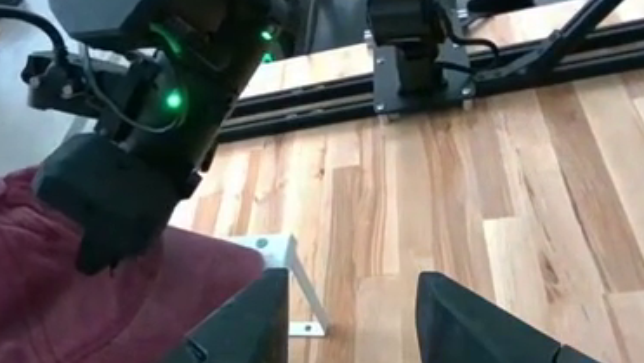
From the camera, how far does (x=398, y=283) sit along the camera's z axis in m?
0.57

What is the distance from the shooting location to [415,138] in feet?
2.34

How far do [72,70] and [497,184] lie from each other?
46.0cm

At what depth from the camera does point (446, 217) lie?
0.61 metres

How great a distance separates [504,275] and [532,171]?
0.470 feet

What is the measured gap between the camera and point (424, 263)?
1.887ft

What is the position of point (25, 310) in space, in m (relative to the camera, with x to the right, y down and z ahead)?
(-0.187, 0.081, 0.343)

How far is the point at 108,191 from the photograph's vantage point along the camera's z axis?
0.28 meters

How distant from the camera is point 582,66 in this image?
2.306 ft

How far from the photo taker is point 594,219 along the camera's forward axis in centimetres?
56.0

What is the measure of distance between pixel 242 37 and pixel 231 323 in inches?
10.22

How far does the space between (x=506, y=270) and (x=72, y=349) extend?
39.2 centimetres

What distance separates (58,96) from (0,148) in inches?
109.83

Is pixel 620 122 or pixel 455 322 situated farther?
pixel 620 122

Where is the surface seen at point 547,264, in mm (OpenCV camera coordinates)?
(215, 80, 537)

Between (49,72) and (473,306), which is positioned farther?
(49,72)

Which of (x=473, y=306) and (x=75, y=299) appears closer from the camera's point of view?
(x=473, y=306)

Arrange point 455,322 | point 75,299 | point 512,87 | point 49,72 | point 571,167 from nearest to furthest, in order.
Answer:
point 455,322
point 49,72
point 75,299
point 571,167
point 512,87

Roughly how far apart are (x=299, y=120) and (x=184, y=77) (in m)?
0.47

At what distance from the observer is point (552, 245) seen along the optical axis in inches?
21.69

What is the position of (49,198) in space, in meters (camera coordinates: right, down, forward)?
(-0.136, 0.009, 0.276)

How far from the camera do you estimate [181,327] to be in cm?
36.4

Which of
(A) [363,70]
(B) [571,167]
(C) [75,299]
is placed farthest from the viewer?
(A) [363,70]
